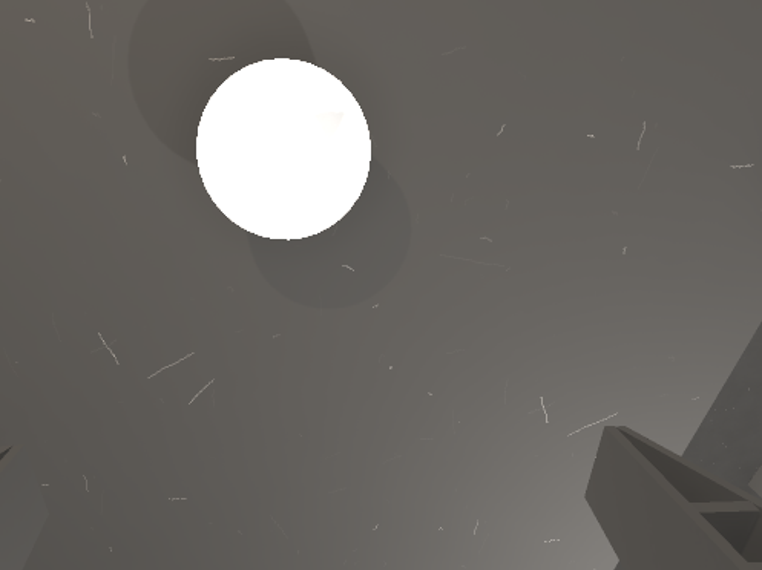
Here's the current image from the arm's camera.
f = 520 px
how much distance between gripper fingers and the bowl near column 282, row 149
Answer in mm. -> 299 mm
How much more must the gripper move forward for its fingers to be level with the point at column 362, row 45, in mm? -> 305 mm
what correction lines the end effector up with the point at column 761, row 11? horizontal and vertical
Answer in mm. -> right 284 mm; up 81 mm
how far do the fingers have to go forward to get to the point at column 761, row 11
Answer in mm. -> 311 mm
